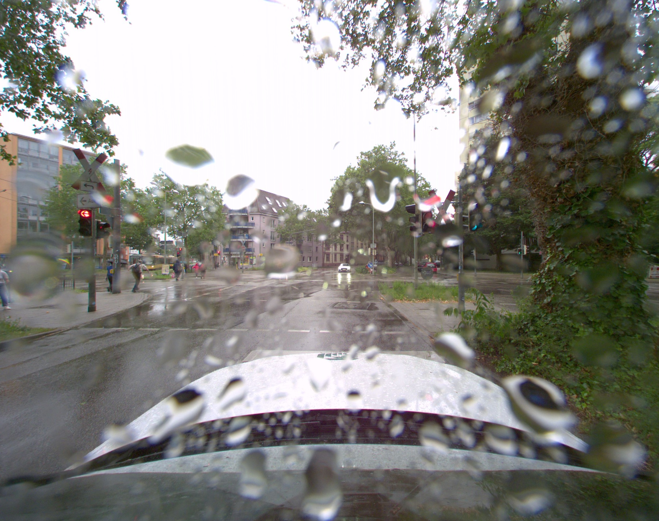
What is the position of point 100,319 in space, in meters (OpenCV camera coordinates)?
(-6.40, 1.62, 6.75)

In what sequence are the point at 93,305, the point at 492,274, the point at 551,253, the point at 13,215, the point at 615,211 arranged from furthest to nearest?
the point at 13,215 → the point at 551,253 → the point at 615,211 → the point at 93,305 → the point at 492,274

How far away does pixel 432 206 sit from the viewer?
7103 millimetres

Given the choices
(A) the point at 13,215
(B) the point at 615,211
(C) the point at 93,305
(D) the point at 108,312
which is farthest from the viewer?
(A) the point at 13,215

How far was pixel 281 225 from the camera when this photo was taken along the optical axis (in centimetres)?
5312

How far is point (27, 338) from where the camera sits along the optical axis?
487 centimetres

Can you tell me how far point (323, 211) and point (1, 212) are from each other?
5992cm

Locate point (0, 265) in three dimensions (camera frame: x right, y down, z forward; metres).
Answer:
(-11.17, 0.22, 8.25)

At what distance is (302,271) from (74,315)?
30.2 metres

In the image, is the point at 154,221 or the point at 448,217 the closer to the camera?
the point at 448,217

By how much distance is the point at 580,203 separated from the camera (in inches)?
954

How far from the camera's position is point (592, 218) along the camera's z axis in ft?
81.7

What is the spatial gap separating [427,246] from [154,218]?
3563 centimetres

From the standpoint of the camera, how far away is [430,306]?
8037 mm

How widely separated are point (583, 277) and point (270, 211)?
170 ft

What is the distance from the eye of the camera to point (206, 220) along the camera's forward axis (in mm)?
37312

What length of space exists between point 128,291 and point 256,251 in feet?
133

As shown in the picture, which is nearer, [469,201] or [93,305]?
[469,201]

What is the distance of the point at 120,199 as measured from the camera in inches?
319

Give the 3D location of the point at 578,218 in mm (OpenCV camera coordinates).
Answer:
(23177, -3785, 23390)

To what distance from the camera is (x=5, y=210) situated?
42869 mm

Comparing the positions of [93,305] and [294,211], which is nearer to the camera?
[93,305]

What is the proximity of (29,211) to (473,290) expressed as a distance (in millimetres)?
67509
